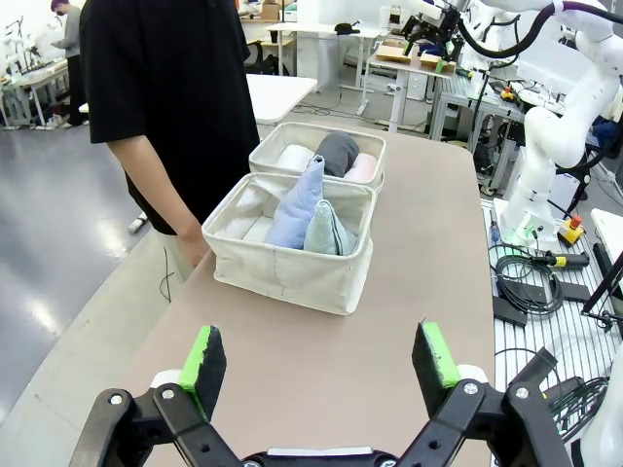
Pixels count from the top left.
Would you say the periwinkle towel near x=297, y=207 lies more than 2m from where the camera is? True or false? false
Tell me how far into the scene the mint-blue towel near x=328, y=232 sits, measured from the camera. 0.535m or so.
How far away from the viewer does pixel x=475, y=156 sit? Roughly 2.487m.
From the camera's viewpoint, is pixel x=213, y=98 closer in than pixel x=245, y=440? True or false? false
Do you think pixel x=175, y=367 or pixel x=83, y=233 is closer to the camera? Pixel x=175, y=367 is nearer the lens.
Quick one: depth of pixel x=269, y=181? 0.734m, roughly.
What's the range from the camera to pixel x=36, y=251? Around 1.936m.
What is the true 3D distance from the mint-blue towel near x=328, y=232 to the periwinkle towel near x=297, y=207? About 0.116m apart.
